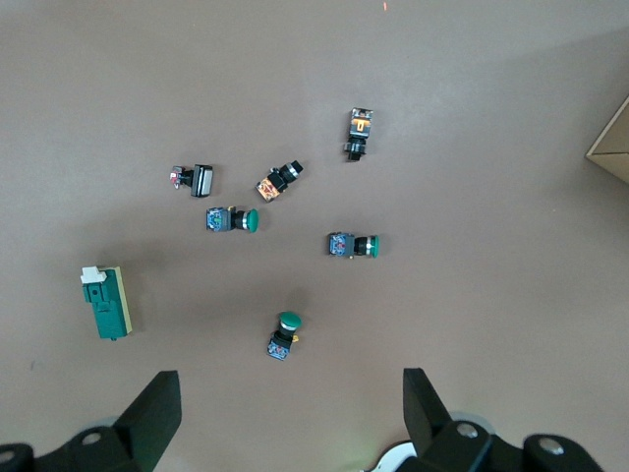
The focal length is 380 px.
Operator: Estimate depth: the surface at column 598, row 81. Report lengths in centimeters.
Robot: 56.9 cm
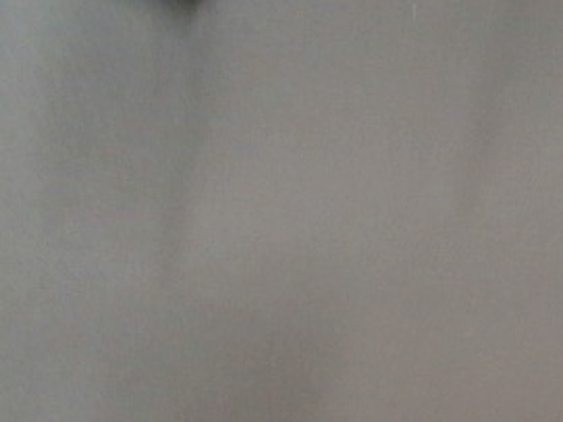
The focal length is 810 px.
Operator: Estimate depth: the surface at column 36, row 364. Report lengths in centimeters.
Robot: 25.2 cm
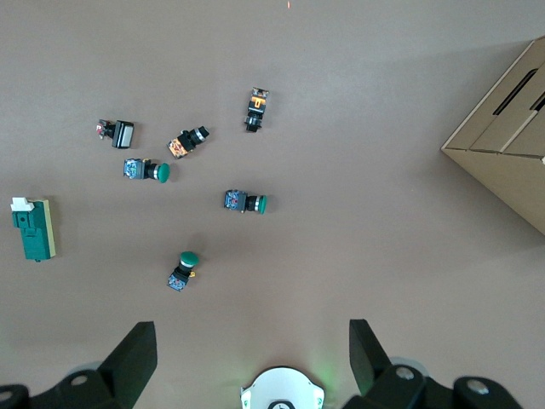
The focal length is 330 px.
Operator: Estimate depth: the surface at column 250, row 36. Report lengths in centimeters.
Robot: 59.2 cm
